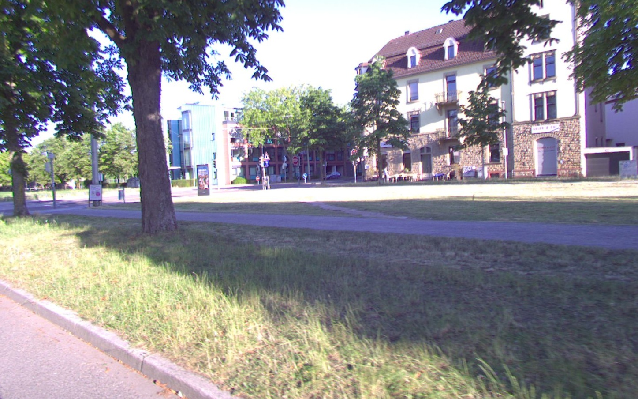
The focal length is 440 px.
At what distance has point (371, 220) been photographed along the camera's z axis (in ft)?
34.6

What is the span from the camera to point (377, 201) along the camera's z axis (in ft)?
57.3

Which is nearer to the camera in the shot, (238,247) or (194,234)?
(238,247)

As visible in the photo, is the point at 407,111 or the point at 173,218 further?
the point at 407,111

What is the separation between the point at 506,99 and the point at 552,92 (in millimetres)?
3964

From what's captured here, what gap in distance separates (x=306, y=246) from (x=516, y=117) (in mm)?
38393

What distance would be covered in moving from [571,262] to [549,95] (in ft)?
127

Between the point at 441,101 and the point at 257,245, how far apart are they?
41.2 metres

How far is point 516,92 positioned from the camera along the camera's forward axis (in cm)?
4025

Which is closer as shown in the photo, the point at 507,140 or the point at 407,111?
the point at 507,140

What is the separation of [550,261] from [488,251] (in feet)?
2.91

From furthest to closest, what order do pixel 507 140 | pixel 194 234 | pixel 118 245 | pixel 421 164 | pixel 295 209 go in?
pixel 421 164, pixel 507 140, pixel 295 209, pixel 194 234, pixel 118 245

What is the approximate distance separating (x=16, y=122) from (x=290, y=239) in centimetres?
1351

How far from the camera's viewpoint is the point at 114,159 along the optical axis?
61698mm

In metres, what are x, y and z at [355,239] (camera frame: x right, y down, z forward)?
(0.65, 0.70, 7.95)

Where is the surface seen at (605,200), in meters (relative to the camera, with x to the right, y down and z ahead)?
(8.58, 0.02, 13.22)

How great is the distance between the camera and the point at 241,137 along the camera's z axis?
77.4 meters

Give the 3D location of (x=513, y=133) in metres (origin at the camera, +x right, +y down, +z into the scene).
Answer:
(18.08, -5.91, 40.71)

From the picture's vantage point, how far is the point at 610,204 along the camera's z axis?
38.4 feet

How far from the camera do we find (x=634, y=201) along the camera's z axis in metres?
12.2

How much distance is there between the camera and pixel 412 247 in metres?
6.94

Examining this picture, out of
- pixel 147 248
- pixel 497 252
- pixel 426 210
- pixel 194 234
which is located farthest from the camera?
pixel 426 210

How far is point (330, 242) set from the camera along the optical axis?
7.81 m
